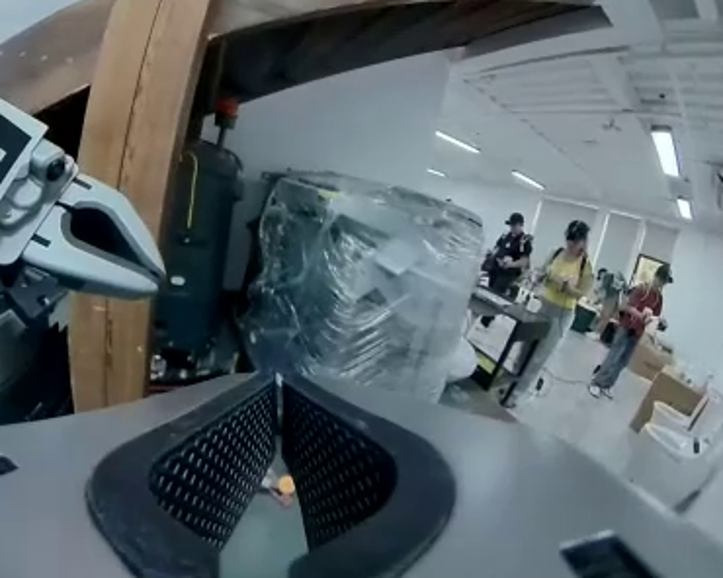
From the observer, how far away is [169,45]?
28.0 centimetres

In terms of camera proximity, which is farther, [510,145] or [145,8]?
[510,145]

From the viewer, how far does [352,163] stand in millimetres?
1935

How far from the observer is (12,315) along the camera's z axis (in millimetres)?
362

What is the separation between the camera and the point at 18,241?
108 mm

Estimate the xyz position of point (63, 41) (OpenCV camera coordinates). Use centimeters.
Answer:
(-55.1, -46.3, 24.8)

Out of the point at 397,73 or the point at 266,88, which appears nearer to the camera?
the point at 266,88

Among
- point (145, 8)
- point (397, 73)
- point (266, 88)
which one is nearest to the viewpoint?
point (145, 8)

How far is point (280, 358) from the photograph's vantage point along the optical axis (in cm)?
94.8

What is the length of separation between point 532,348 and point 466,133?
9.550 ft

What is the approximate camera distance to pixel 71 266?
0.463ft

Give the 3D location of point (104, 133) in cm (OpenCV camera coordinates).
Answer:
(-37.5, -22.3, 28.9)

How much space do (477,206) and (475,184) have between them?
1.153 feet

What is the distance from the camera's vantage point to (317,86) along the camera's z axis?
159.7 cm

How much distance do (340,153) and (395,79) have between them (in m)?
0.72

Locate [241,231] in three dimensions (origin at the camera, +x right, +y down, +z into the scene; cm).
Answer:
(-71.7, -33.6, 165.1)

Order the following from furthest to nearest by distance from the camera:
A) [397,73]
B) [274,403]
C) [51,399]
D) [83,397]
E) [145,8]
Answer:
[397,73] > [51,399] > [83,397] > [145,8] > [274,403]

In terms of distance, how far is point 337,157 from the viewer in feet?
6.10

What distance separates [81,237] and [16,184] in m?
0.08

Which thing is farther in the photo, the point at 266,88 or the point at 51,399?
the point at 266,88

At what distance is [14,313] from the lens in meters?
0.37

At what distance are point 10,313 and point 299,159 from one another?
1.70 meters

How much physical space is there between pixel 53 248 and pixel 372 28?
4.305 ft
